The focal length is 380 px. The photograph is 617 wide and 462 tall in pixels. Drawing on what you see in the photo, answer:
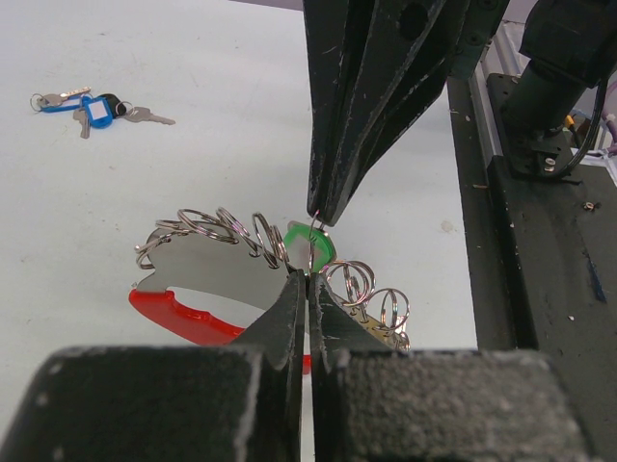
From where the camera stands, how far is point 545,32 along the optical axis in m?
0.344

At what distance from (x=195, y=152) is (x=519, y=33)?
0.545m

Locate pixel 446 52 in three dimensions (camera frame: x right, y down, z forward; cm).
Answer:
(5.2, -7.0, 14.4)

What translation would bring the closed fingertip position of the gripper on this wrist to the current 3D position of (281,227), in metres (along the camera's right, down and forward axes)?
(-0.023, -0.023, 0.170)

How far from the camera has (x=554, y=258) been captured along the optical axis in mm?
313

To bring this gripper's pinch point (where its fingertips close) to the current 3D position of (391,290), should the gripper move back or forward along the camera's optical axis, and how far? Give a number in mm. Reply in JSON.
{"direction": "forward", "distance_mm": 134}

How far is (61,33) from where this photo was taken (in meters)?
0.491

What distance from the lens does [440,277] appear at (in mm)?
298

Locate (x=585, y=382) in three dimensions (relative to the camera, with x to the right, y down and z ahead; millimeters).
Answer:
(182, 99, 249)

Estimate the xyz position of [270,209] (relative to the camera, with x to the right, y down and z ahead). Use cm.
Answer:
(-3.6, -2.2, 33.1)

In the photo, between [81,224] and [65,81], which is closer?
[81,224]

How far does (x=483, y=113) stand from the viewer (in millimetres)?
452

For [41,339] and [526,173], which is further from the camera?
[526,173]

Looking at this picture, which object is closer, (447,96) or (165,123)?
(165,123)

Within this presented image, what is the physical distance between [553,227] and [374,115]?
0.288m

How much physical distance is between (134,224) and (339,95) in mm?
244

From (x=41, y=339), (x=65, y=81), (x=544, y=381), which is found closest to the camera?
(x=544, y=381)

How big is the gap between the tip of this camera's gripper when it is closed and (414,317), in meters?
0.153

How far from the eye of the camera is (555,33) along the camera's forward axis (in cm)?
33.7

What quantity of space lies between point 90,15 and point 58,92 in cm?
19.3

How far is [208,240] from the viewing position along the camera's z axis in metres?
0.145

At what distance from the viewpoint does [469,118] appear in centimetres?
46.8

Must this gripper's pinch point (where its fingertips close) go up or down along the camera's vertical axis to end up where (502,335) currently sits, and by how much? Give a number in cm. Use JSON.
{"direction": "down", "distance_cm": 5.8}

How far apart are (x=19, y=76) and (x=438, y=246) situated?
491 millimetres

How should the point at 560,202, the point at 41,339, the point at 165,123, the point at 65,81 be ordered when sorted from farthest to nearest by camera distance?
1. the point at 65,81
2. the point at 165,123
3. the point at 560,202
4. the point at 41,339

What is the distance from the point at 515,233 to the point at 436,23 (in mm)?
250

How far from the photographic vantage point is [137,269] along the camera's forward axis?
284mm
